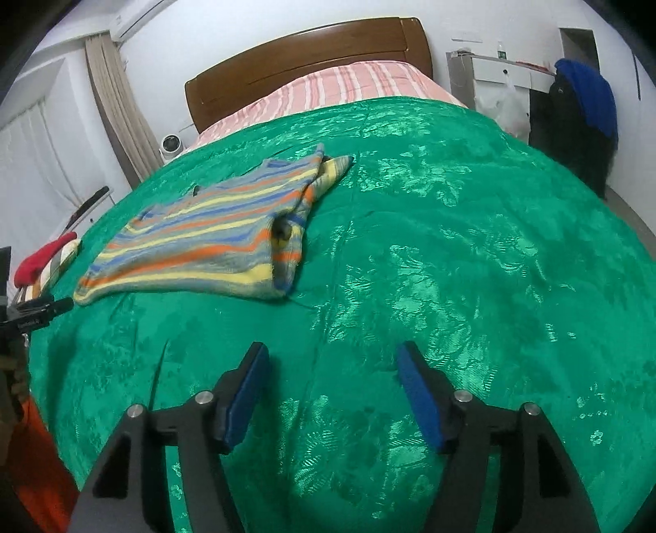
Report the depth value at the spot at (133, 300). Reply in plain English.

About 20.1 cm.

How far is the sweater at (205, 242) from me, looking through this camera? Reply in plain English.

It's about 22.4 cm away.

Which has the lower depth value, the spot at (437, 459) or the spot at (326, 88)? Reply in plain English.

Pretty sure it's the spot at (437, 459).

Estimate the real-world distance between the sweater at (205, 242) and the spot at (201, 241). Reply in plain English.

I'd say 1.0 cm.

